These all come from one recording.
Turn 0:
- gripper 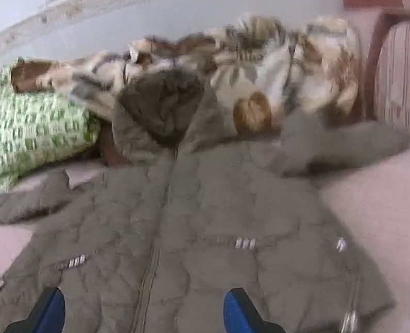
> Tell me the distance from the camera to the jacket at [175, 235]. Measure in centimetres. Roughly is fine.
46
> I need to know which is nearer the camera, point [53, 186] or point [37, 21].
point [53, 186]
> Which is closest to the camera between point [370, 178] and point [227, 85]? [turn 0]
point [370, 178]
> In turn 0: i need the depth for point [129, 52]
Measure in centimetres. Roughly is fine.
106
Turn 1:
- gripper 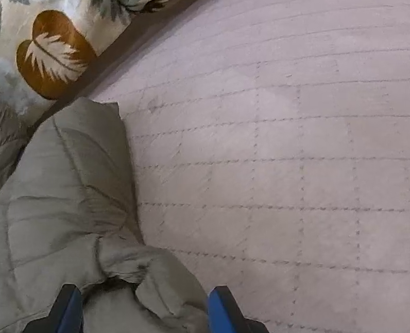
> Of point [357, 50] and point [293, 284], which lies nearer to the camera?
point [293, 284]
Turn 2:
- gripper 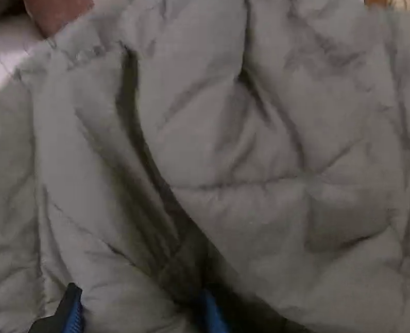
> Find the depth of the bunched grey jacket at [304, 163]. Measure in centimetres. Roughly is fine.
10
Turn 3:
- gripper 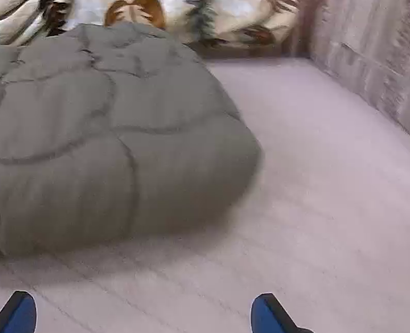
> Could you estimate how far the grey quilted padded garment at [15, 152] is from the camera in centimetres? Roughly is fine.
19
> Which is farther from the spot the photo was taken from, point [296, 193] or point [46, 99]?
point [296, 193]
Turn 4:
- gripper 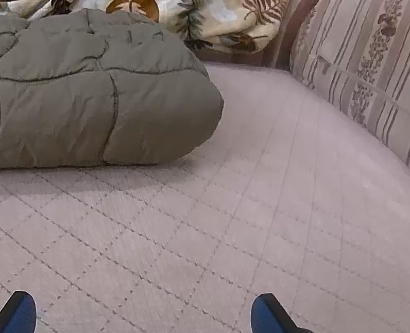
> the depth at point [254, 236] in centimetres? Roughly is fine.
26
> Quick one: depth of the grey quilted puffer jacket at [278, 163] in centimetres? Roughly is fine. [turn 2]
10
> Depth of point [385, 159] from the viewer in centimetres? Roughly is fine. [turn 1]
17
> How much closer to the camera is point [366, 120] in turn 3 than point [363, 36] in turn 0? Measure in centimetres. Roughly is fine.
37
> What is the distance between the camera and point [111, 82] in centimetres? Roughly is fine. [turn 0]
92
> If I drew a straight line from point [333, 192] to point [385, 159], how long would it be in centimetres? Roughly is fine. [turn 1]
4
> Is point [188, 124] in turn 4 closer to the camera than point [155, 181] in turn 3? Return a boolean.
false
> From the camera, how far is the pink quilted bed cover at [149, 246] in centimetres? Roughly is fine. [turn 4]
23
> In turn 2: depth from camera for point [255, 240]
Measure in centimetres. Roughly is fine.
9
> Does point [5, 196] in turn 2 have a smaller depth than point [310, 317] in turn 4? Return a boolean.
true
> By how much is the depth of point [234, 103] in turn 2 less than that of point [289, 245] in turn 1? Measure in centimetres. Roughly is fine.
8
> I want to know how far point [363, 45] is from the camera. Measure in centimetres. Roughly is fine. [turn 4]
58
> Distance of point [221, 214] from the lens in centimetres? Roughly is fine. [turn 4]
27
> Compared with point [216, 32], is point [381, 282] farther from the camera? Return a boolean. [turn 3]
false
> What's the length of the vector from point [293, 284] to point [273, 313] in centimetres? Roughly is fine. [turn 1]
2
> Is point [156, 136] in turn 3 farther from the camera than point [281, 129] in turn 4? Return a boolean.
false
